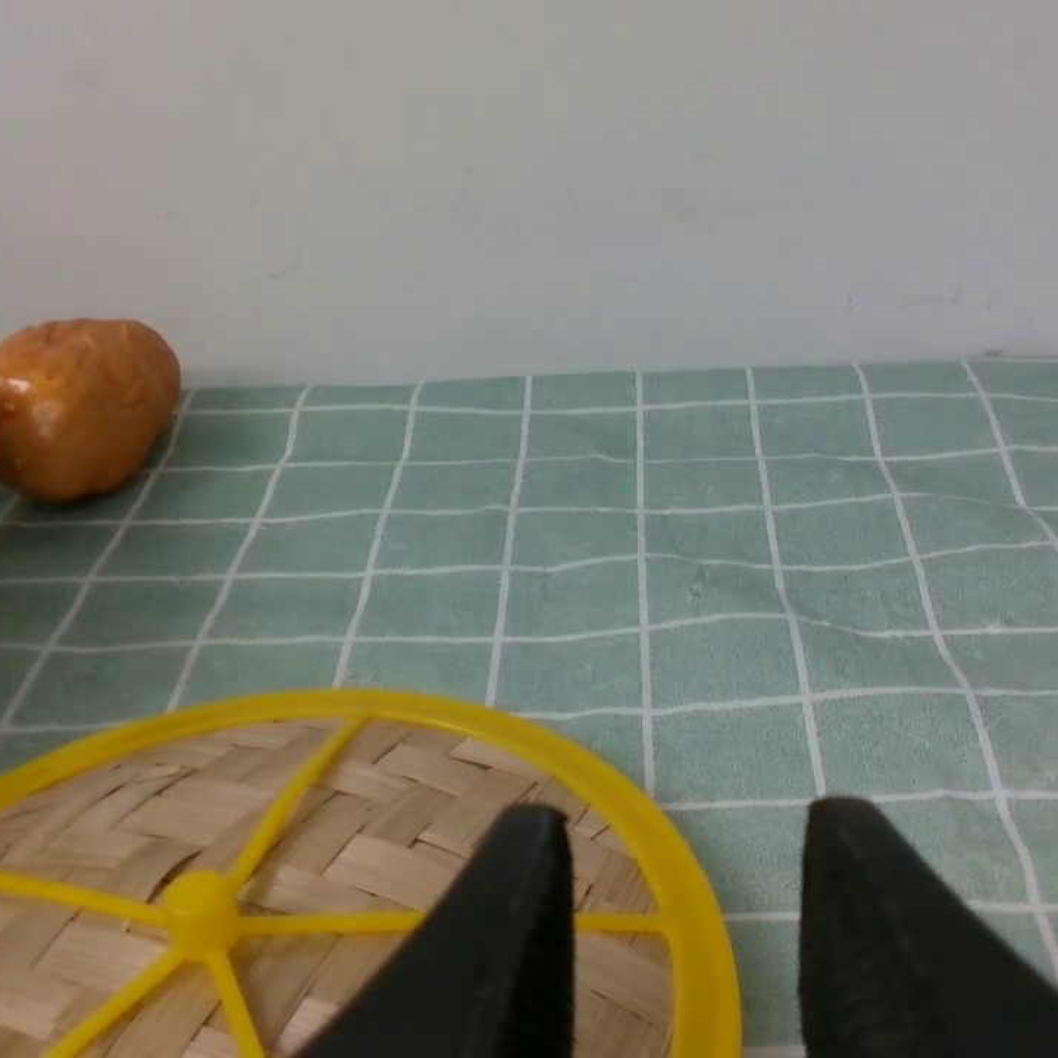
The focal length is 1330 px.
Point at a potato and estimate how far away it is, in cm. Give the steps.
Position in the image: (81, 376)
Endpoints: (73, 321), (73, 498)
Size in the image = 498 - 321 = 177 px
Real size ~ 6.6 cm
Depth = focal length * real size / size in the image = 1330 * 6.6 / 177 = 49.6 cm
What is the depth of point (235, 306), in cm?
56.4
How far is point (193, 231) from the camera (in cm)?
54.5
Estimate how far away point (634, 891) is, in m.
0.312
